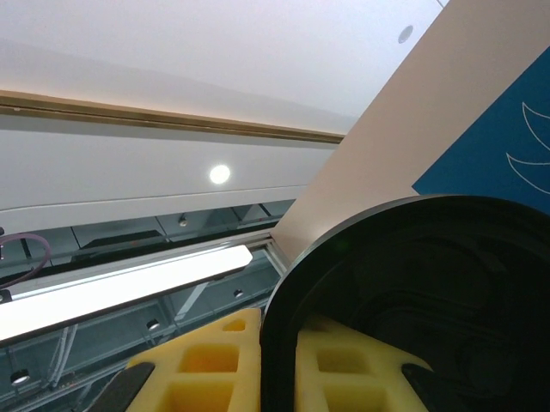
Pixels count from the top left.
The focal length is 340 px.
**What distance is the lid at pixel (430, 300) from the camera at (mm)? Number only.**
96

**Give me the depth of point (314, 82). Measure in mm. Number only.**
2369

**What distance separates point (419, 139) from the camera (mm)? Number only.**
663

**What is the direct line distance between point (314, 82) and the lid at pixel (430, 300) (mm)? Number only.**
2455

**Which one is less deep in the scene, point (447, 69) or point (31, 196)?**
point (447, 69)

**Judging by depth only, is point (108, 146) nearer to the viewer than point (477, 172)? (Y/N)**
N

**How far is point (234, 154) from where the picture was taken (mm)? Number only.**
2422

